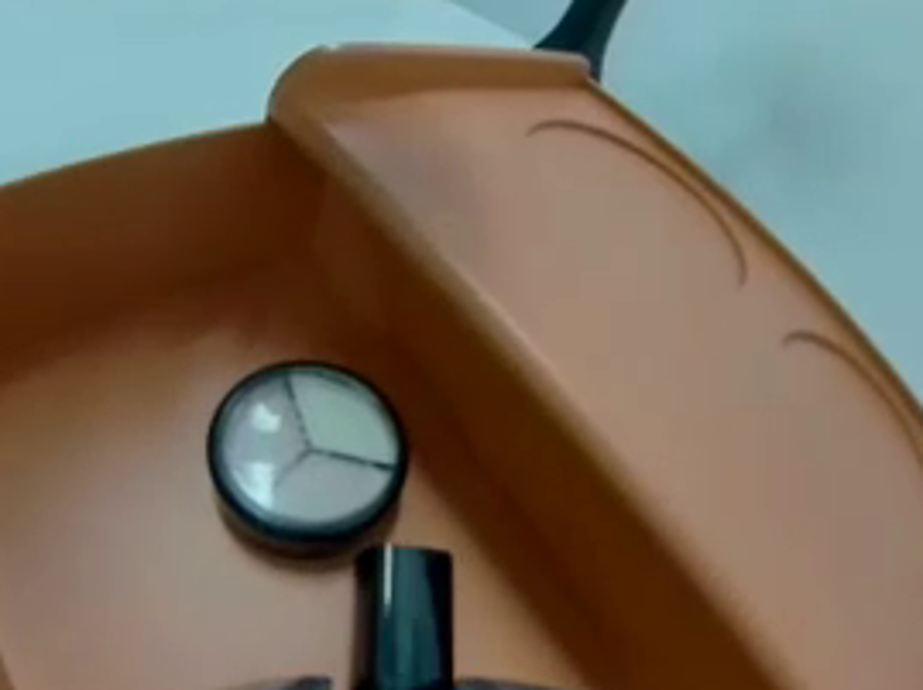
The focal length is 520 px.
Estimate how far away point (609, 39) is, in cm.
28.4
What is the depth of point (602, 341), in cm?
10.5
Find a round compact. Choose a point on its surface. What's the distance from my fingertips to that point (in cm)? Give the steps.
Where the fingertips would meet: pixel (363, 659), depth ≈ 10.7 cm
Round compact: pixel (303, 444), depth ≈ 12.5 cm
Ahead = object depth - fingertip depth = 12.5 - 10.7 = 1.8 cm
Right of the fingertips ≈ -1.5 cm
Down from the fingertips ≈ -4.6 cm
Distance = sqrt(ahead^2 + right^2 + down^2) = sqrt(1.8^2 + (-1.5)^2 + (-4.6)^2) = 5.2 cm
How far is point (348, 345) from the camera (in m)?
0.16
